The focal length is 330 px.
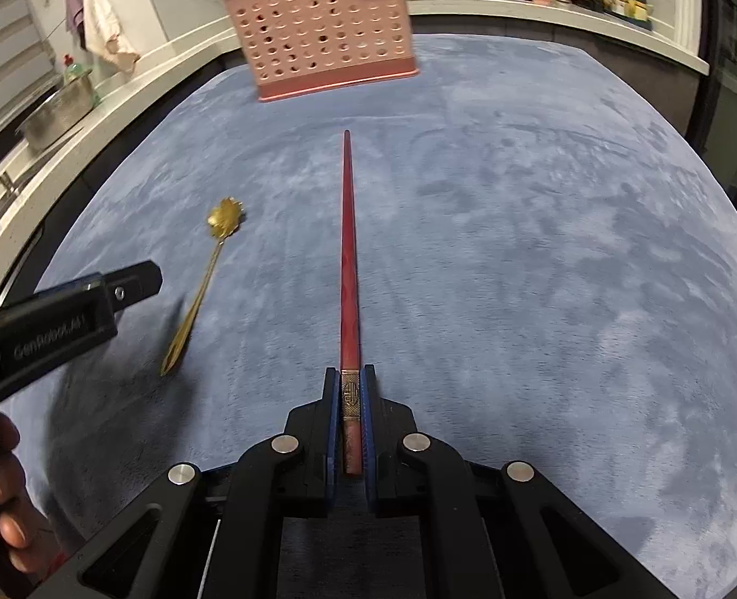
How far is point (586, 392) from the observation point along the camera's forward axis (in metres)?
0.111

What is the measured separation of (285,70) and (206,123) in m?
0.117

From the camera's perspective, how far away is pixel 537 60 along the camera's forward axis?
31.8cm

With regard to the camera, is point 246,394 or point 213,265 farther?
point 213,265

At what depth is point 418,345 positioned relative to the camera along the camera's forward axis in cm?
13.7

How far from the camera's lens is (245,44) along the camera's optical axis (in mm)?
264

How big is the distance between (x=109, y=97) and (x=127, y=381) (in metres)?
0.908

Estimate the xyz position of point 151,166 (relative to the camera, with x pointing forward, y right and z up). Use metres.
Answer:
(0.300, -0.245, 0.152)

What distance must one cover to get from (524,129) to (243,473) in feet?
0.899

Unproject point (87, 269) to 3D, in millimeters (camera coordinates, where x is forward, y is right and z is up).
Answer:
(215, -244, 26)

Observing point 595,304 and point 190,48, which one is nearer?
point 595,304

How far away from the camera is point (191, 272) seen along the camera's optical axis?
18.5cm

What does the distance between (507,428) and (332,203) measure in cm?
15.4

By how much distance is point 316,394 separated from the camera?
132mm

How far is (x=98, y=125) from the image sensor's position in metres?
0.334

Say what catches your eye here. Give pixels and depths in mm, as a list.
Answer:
- pink perforated utensil holder (322, 36): 264 mm
- red chopstick (348, 247): 169 mm

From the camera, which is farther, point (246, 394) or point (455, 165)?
point (455, 165)

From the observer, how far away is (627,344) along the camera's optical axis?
117 millimetres
